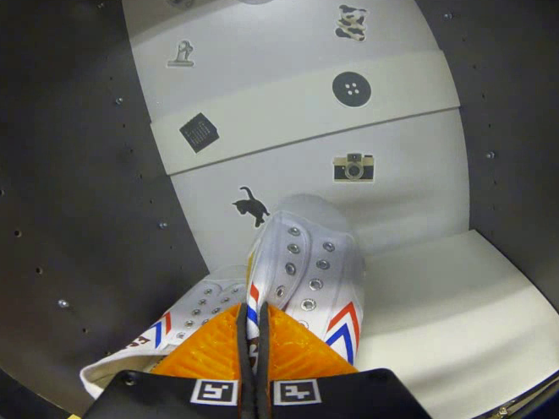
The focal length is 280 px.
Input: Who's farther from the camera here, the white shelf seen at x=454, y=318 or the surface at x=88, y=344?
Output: the white shelf seen at x=454, y=318
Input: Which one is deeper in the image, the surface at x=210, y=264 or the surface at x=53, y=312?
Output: the surface at x=210, y=264
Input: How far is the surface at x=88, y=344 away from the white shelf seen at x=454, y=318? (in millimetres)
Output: roughly 263 mm
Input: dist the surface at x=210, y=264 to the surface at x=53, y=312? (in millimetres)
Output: roughly 216 mm
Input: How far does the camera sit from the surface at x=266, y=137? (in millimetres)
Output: roughly 266 mm
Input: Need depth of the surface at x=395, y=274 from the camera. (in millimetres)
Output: roughly 248 mm
